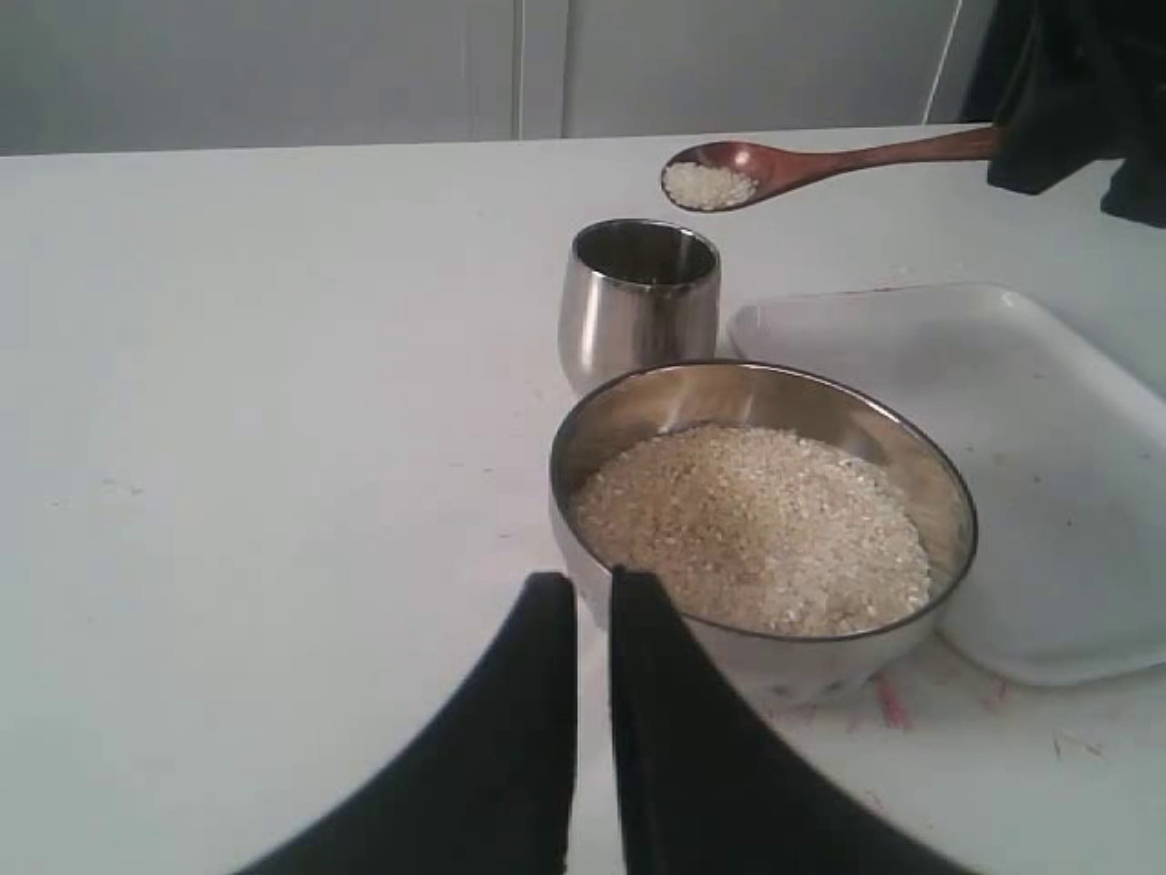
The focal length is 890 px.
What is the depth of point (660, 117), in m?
1.063
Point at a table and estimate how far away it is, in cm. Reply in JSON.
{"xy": [272, 365], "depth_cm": 51.3}
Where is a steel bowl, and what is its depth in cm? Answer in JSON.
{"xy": [764, 391], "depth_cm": 41.9}
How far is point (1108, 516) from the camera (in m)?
0.447
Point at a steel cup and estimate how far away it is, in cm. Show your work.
Location: (644, 310)
Edges: (560, 307), (718, 307)
Size in pixels = 718 − 560 = 158 px
Actual size ≈ 8.2 cm
Depth = focal length × actual size / size in pixels = 890 × 8.2 / 158 = 46.2 cm
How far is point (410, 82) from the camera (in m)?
0.964
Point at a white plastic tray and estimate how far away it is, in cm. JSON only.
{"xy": [1075, 458], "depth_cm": 48.2}
